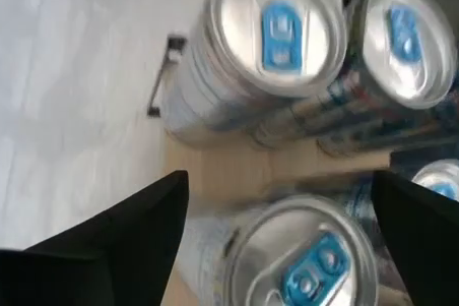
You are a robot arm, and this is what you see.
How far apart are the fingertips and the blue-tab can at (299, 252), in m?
0.022 m

